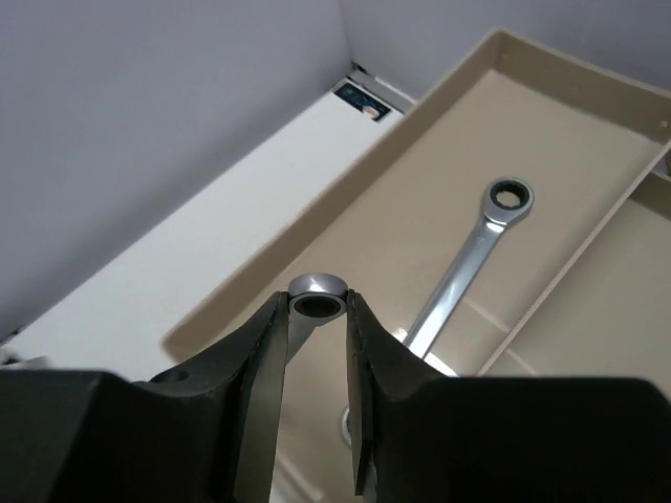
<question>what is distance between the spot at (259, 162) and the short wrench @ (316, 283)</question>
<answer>545 millimeters</answer>
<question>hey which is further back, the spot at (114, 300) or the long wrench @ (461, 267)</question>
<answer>the spot at (114, 300)</answer>
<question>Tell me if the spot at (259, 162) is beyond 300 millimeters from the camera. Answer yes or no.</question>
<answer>yes</answer>
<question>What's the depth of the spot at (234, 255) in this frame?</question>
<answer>576 millimeters</answer>
